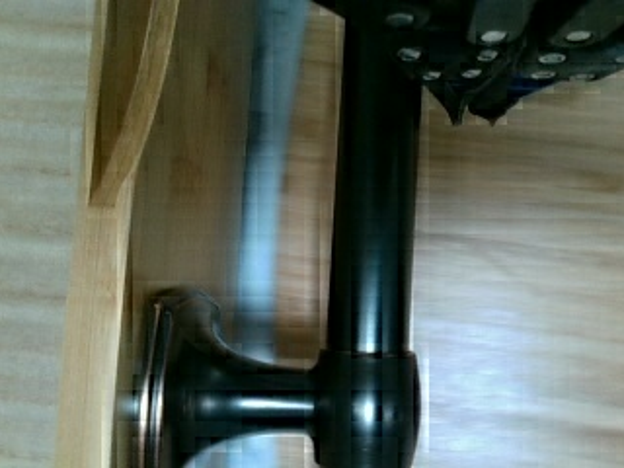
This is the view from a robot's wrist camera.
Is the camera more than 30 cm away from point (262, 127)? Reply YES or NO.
NO
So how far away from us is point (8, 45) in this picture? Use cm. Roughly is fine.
23 cm
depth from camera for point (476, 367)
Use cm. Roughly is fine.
21 cm
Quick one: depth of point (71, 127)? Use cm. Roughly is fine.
23 cm
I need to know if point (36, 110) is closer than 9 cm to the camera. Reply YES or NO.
NO
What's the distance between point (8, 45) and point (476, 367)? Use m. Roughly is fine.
0.21 m
